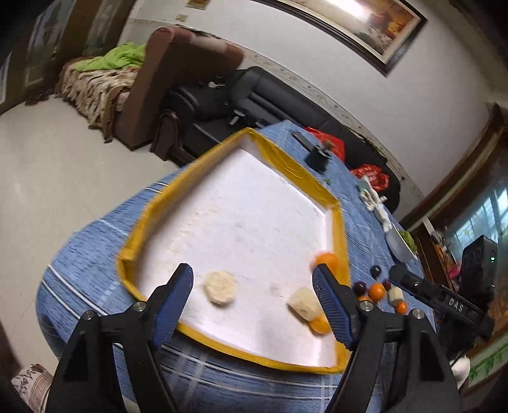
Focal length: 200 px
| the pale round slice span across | 0.03 metres |
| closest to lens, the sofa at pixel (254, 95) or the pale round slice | the pale round slice |
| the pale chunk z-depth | 0.18 metres |
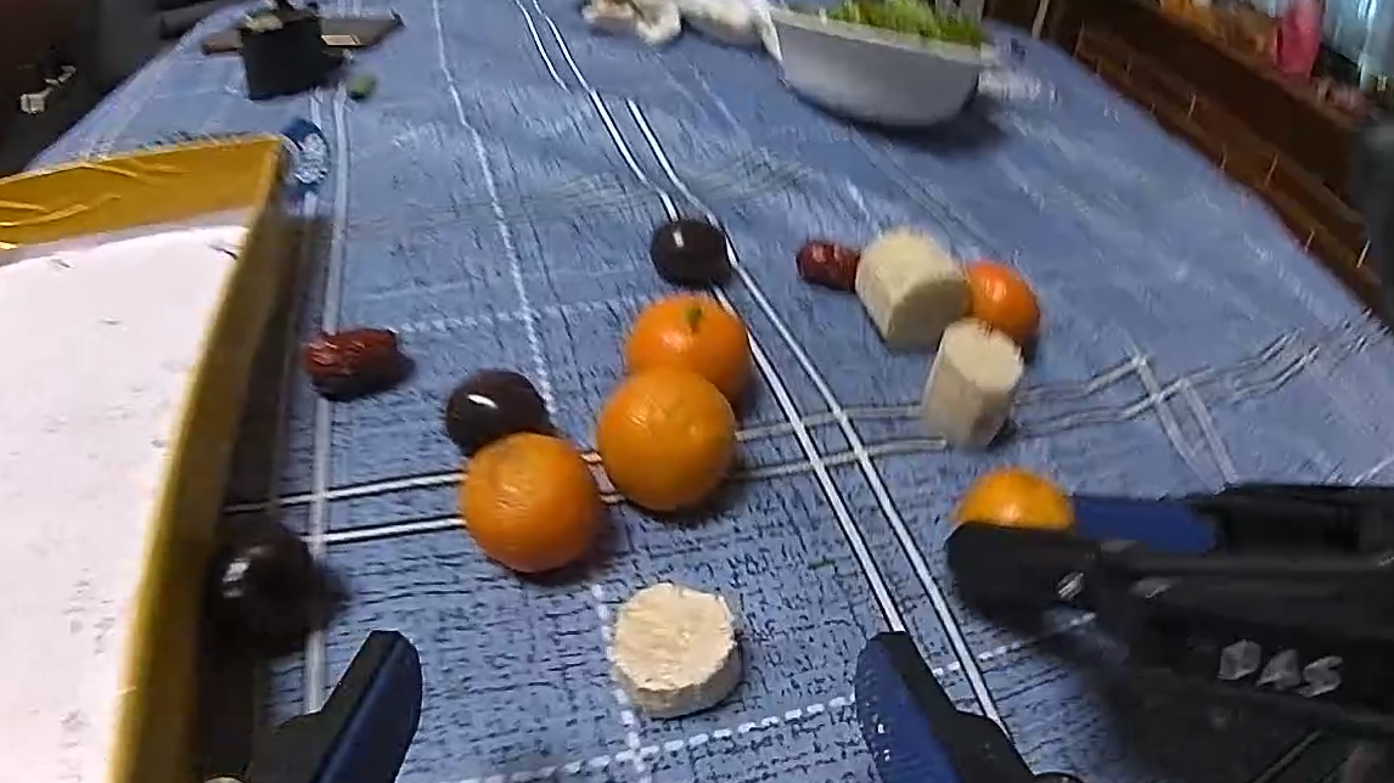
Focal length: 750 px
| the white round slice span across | 0.03 metres |
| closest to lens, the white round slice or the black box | the white round slice |
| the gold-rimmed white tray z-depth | 0.18 metres |
